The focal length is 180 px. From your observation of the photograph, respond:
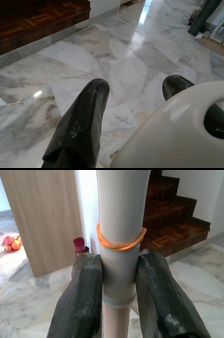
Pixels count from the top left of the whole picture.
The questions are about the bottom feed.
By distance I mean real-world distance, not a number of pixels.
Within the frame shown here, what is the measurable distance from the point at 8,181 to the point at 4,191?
0.061 m

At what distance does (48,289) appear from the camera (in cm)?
129.1

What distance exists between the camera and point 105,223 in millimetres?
76

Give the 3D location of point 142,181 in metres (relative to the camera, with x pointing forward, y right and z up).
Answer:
(0.067, 0.012, 0.028)

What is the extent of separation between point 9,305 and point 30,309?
16.3 cm

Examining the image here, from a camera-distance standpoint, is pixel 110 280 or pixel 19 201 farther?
pixel 19 201

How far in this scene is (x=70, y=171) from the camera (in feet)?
3.974

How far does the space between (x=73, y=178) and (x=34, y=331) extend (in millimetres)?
1040

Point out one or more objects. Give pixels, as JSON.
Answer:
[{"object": "orange rubber band", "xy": [120, 247]}]

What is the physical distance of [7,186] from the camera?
1.049 meters

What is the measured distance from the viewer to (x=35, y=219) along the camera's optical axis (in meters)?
1.218

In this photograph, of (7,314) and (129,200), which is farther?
(7,314)

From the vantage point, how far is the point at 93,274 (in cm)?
7.7

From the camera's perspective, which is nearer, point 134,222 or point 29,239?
point 134,222

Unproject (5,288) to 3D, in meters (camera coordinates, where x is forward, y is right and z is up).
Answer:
(1.304, -0.817, -0.263)

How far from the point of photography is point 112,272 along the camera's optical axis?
88 millimetres

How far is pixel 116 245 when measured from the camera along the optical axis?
0.079 m
